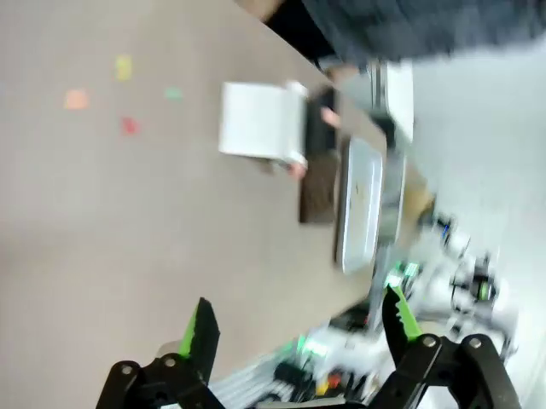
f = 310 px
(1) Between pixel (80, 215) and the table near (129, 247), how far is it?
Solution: 67 mm
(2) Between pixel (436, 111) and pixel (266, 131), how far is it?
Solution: 4414 mm
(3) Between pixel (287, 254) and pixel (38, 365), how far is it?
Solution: 454 mm
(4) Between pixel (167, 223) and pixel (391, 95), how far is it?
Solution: 1146 mm
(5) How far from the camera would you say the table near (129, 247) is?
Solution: 301 mm
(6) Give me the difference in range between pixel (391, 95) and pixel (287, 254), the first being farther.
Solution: 582 mm
